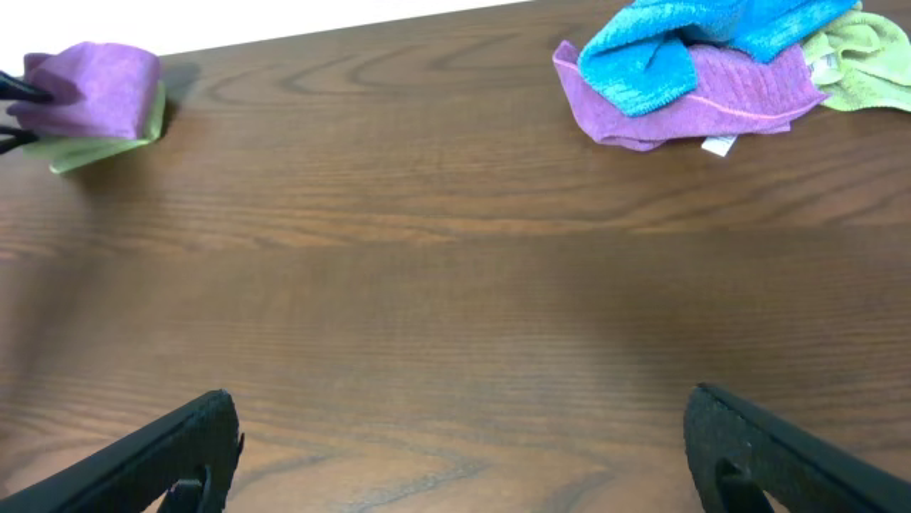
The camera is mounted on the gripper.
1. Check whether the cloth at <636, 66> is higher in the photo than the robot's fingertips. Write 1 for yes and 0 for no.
1
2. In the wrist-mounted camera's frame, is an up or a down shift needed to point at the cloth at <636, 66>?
up
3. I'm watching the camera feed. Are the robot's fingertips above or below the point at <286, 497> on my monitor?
above
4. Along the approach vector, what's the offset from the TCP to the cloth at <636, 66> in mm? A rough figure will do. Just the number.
334
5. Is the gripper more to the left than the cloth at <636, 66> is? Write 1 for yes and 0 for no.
1
